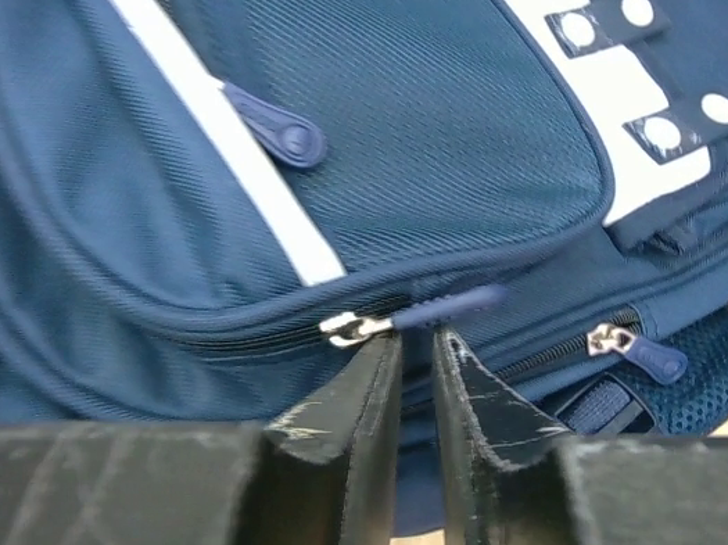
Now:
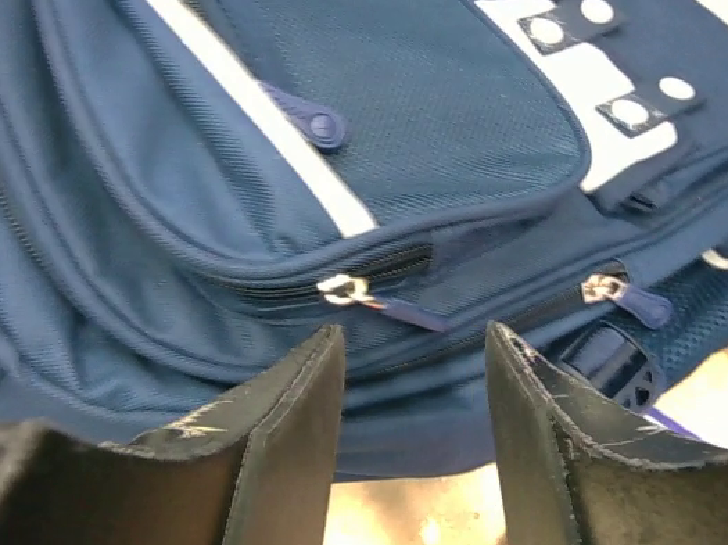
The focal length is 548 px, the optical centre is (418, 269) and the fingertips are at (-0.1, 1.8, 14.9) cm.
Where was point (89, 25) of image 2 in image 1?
[16, 3]
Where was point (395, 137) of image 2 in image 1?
[384, 157]
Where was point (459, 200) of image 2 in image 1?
[450, 243]
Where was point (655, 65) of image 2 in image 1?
[697, 79]
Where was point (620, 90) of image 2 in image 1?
[655, 106]
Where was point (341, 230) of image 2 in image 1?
[301, 277]
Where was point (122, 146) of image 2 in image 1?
[42, 159]
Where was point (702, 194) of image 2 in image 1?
out of view
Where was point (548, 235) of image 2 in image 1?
[554, 276]
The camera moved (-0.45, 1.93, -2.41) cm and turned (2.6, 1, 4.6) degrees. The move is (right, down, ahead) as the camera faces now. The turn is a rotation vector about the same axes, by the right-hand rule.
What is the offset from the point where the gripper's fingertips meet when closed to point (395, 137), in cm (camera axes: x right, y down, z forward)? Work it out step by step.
Match in image 1: (384, 157)
Lens distortion: small
Without the rotation = (384, 157) rotated by (-2.6, -1, -4.6) degrees = (367, 186)
Parallax in y = 186 − 137 = 49 px
Pixels from centre = 186 − 269 = -83 px
Depth = (focal length × move down − pixels from centre × move ahead) ÷ parallax = (548 × 1.93 − (-83) × (-2.41)) ÷ 49 = (1057.64 − 200.03) ÷ 49 = 857.61 ÷ 49 = 17.5 cm
Right of the camera = (x − centre x) × depth ÷ focal length = (395 − 418) × 17.5 ÷ 548 = -0.7 cm
Down from the camera = (y − centre y) × depth ÷ focal length = (137 − 269) × 17.5 ÷ 548 = -4.2 cm
From the fingertips = (right, down, depth) − fingertips = (-0.7, -4.2, 17.5) − (-0.1, 1.8, 14.9) = (-0.6, -6.0, 2.6) cm
If I closed now, would that point be between the fingertips? no
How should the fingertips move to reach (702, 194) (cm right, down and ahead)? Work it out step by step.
Match in image 1: out of view, so can't triangulate
Estimated depth ≈ 24.6 cm
Right of the camera ≈ 12.9 cm
Down from the camera ≈ -3.4 cm
From the fingertips = (right, down, depth) − fingertips = (12.9, -3.4, 24.6) − (-0.1, 1.8, 14.9) = (13.0, -5.2, 9.7) cm
If I closed now, would that point be between the fingertips? no
